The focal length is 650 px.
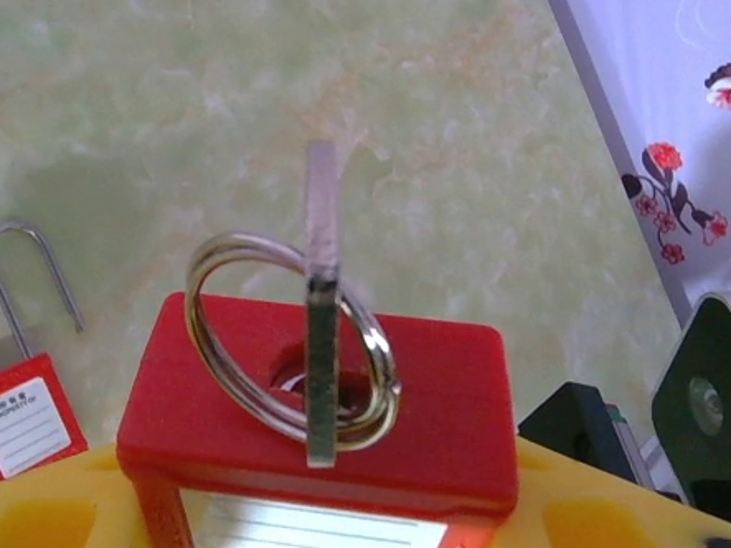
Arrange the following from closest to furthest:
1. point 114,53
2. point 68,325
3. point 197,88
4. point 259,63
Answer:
point 68,325 → point 114,53 → point 197,88 → point 259,63

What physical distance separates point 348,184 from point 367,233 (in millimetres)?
32

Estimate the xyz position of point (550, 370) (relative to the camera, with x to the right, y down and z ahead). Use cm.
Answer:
(13.3, 6.9, 49.0)

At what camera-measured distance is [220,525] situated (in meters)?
0.07

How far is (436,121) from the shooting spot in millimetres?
458

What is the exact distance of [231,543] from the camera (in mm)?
75

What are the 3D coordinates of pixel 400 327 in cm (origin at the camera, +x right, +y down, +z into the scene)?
(0.4, 0.6, 7.4)

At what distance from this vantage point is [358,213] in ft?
1.31

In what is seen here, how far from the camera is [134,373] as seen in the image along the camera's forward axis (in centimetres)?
29.7

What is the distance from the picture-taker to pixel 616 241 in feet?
1.89

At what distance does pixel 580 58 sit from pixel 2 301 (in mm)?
539

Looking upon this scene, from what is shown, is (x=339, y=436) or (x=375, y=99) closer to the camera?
(x=339, y=436)

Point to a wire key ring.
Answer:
(253, 253)

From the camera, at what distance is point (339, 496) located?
0.215 feet

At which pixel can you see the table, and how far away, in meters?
[106,27], 0.313 meters

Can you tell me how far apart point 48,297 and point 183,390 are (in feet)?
0.80

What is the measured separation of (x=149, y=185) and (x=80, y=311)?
0.234 ft

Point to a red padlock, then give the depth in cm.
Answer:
[444,400], 6.9 cm

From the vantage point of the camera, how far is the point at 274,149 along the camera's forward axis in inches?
14.45

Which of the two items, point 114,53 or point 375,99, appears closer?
point 114,53
